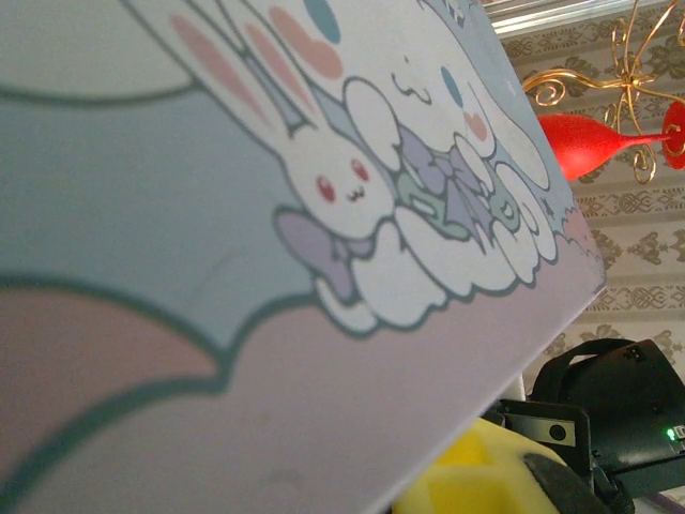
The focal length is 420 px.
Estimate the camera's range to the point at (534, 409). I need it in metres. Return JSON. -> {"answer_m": 0.172}
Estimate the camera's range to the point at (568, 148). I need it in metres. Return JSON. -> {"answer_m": 0.451}
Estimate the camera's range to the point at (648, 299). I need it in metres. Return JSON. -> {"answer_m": 0.592}
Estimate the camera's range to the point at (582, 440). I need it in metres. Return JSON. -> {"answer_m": 0.160}
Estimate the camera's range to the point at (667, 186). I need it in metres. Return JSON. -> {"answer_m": 0.601}
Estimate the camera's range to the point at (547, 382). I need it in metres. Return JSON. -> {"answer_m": 0.226}
